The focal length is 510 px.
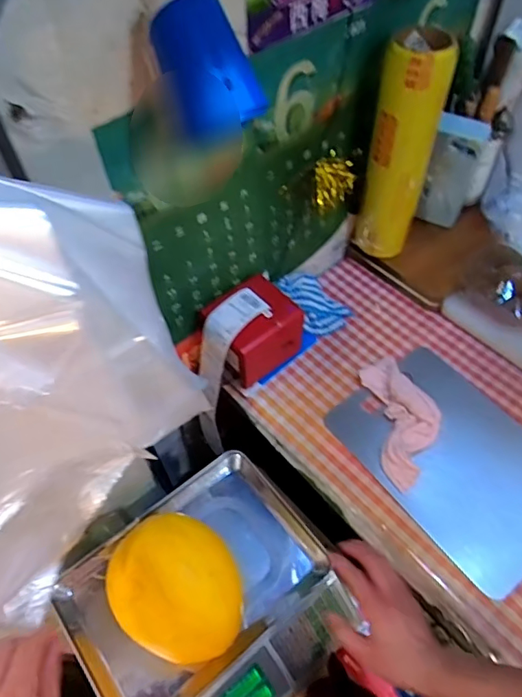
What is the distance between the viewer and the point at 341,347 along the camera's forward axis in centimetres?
91.9

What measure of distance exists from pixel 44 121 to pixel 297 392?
0.546 m

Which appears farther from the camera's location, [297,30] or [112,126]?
[297,30]

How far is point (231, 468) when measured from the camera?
815 millimetres

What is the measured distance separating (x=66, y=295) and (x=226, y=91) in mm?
277

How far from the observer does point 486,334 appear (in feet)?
3.022

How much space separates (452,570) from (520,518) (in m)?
0.155

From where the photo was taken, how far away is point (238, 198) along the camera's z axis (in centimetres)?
74.6

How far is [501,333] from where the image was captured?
0.900 m

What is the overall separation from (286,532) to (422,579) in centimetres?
19.7

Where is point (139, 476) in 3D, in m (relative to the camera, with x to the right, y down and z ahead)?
(-0.198, 0.208, 0.834)

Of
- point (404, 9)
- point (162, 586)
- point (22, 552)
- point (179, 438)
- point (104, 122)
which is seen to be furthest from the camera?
point (179, 438)

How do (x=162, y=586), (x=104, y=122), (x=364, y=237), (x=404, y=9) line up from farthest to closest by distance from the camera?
(x=364, y=237) > (x=404, y=9) > (x=162, y=586) > (x=104, y=122)

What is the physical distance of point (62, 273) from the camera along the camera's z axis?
0.962 feet

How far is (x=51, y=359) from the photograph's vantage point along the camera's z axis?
1.008 ft

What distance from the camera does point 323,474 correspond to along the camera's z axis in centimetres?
77.1

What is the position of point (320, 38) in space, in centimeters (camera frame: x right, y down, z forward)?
(7.8, -40.8, 67.5)

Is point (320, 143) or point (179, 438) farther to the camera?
point (179, 438)

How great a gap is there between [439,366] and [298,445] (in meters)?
0.290

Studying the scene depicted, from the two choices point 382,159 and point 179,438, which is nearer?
point 382,159

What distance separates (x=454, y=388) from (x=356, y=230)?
348 mm

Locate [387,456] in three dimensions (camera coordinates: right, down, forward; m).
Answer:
(0.189, 0.162, 0.767)

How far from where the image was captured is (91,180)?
566 millimetres
